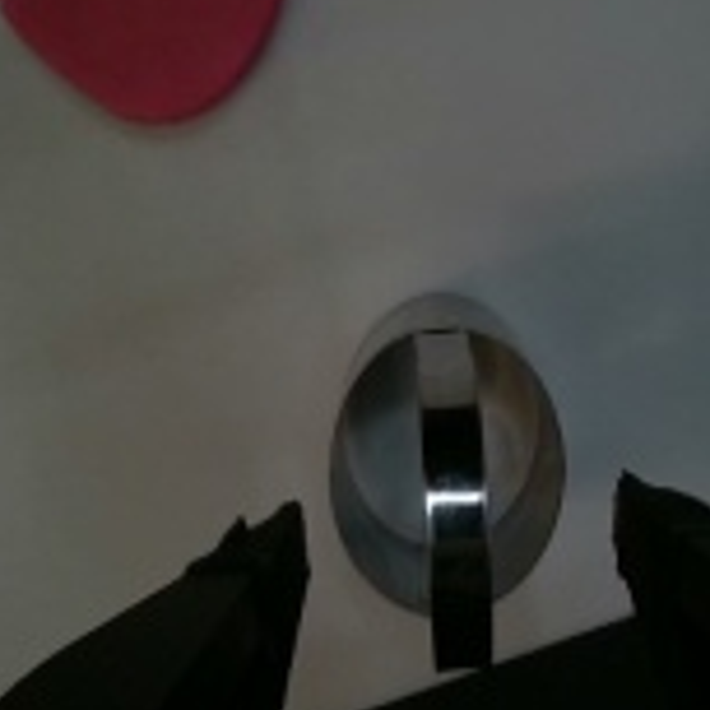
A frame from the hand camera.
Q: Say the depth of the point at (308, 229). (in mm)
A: 209 millimetres from the camera.
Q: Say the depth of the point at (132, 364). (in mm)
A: The camera is 219 millimetres from the point at (132, 364).
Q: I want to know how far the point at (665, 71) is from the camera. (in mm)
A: 194 millimetres, roughly.
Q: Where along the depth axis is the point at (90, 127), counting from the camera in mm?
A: Roughly 210 millimetres.
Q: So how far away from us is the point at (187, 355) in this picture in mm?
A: Depth: 217 millimetres.
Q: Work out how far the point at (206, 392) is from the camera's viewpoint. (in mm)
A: Roughly 218 millimetres from the viewpoint.
